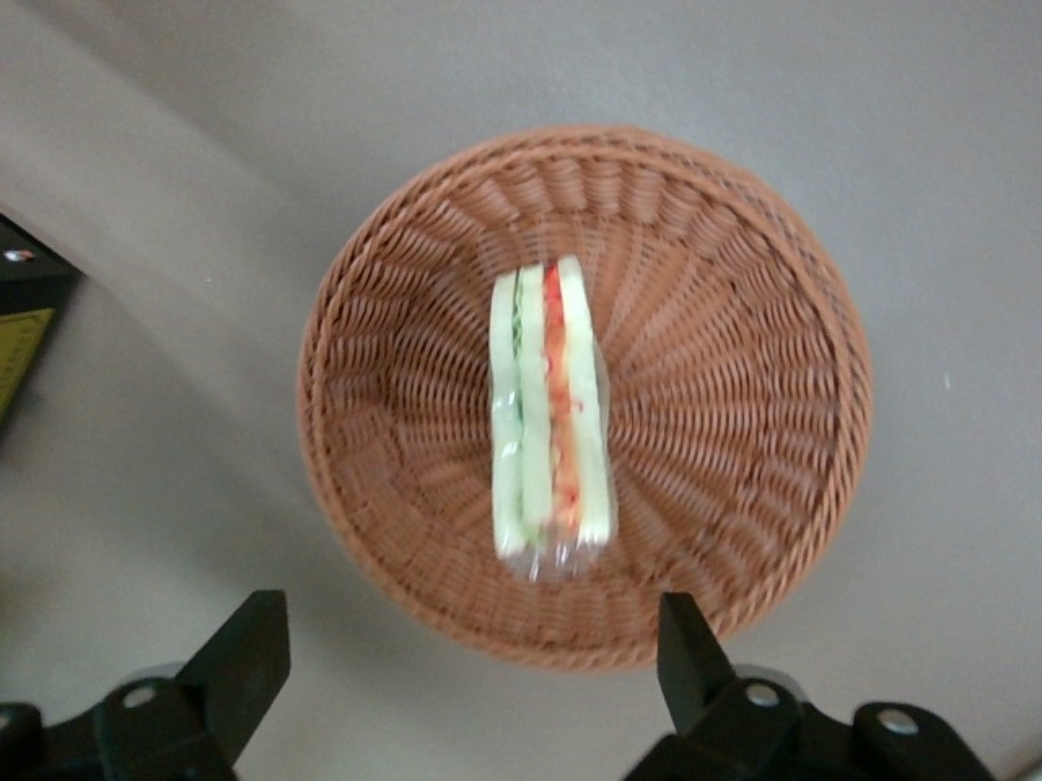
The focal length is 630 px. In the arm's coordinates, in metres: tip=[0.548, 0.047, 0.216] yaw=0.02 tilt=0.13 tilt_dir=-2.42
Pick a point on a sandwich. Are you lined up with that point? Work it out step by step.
Sandwich: pixel (549, 415)
Where the gripper would land: (521, 453)
Gap right in the picture ~ 0.011 m
Gap up in the picture ~ 0.015 m
Picture right, in the arm's axes = (cos(yaw), sin(yaw)) = (cos(0.02), sin(0.02)) = (1.000, 0.020)
Picture up, in the arm's axes = (-sin(yaw), cos(yaw)) = (-0.020, 1.000)
Move = gap right * picture right + gap up * picture up = 0.011 * (1.000, 0.020) + 0.015 * (-0.020, 1.000) = (0.011, 0.015) m
Target = tip + move = (0.548, 0.047) + (0.011, 0.015) = (0.559, 0.062) m
Distance to move = sqrt(0.011**2 + 0.015**2) = 0.019 m
Lined up (within 0.02 m)? 0.019 < 0.02, so yes
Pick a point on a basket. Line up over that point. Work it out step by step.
Basket: pixel (733, 375)
Where the gripper would land: (521, 453)
Gap right in the picture ~ 0.109 m
Gap up in the picture ~ 0.018 m
Picture right, in the arm's axes = (cos(yaw), sin(yaw)) = (cos(0.02), sin(0.02)) = (1.000, 0.020)
Picture up, in the arm's axes = (-sin(yaw), cos(yaw)) = (-0.020, 1.000)
Move = gap right * picture right + gap up * picture up = 0.109 * (1.000, 0.020) + 0.018 * (-0.020, 1.000) = (0.109, 0.020) m
Target = tip + move = (0.548, 0.047) + (0.109, 0.020) = (0.657, 0.067) m
Distance to move = sqrt(0.109**2 + 0.020**2) = 0.111 m
Lined up before the move (within 0.02 m)? 0.111 >= 0.02, so no
